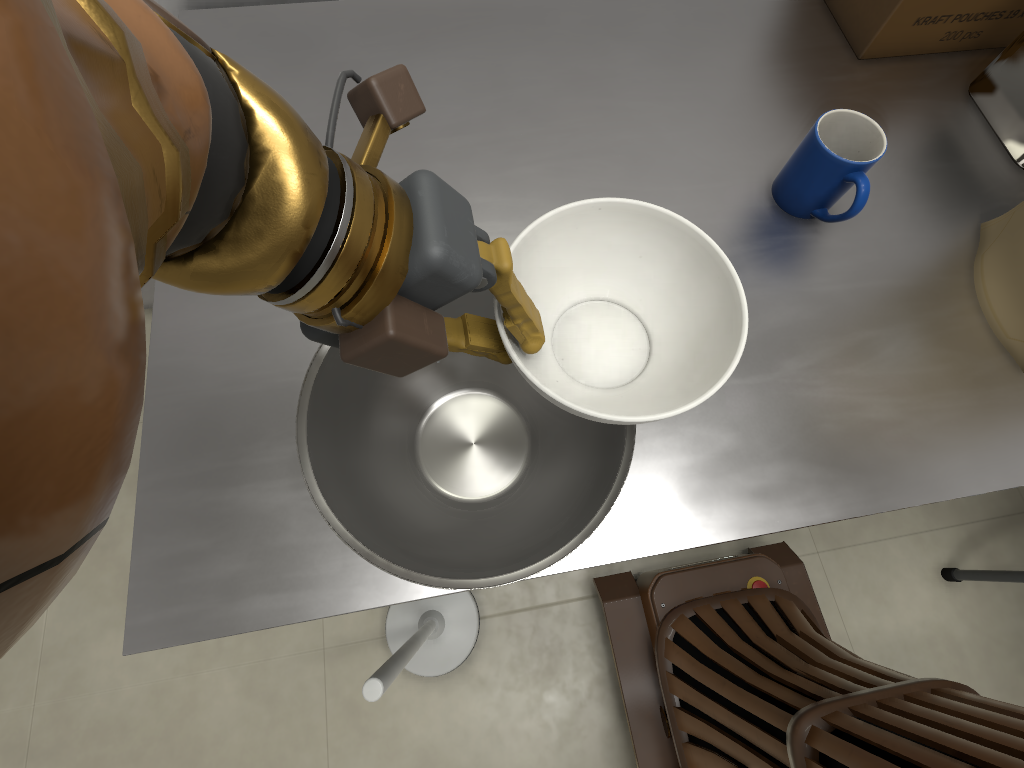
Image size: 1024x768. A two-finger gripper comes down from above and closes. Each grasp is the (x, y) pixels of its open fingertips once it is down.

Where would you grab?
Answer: [[793, 143], [869, 174]]

